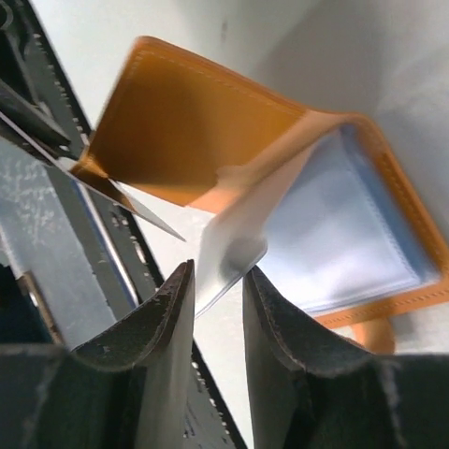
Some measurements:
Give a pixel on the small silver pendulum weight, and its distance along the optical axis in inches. The camera can't see the small silver pendulum weight from here.
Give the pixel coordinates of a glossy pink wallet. I can't see the glossy pink wallet here.
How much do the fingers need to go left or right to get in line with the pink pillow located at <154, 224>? I don't see the pink pillow anywhere in the frame.
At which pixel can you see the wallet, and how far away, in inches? <196, 131>, 5.7 in
